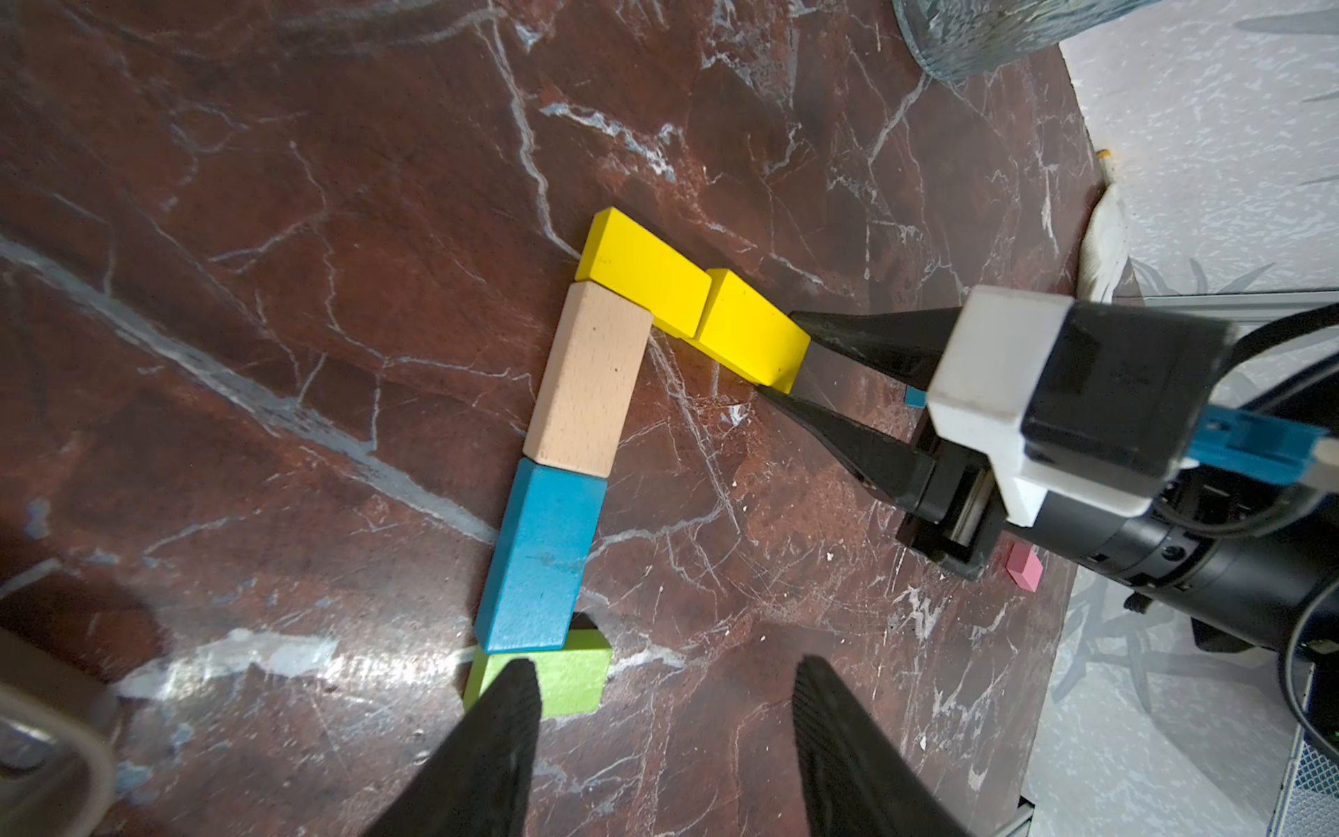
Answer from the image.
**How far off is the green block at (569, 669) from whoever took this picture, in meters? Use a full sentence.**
Relative to the camera, the green block at (569, 669) sits at a depth of 0.174 meters.

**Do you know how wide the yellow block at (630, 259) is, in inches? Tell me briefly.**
Measured across, the yellow block at (630, 259) comes to 1.0 inches.

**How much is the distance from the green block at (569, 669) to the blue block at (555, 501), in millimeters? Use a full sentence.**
The distance separating the green block at (569, 669) and the blue block at (555, 501) is roughly 63 millimeters.

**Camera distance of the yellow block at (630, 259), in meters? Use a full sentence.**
The z-distance from the camera to the yellow block at (630, 259) is 0.166 meters.

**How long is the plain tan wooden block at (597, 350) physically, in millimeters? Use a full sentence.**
The physical length of the plain tan wooden block at (597, 350) comes to roughly 59 millimeters.

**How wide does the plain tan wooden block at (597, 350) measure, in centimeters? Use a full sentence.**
A grasp on the plain tan wooden block at (597, 350) requires a jaw opening of about 3.1 centimeters.

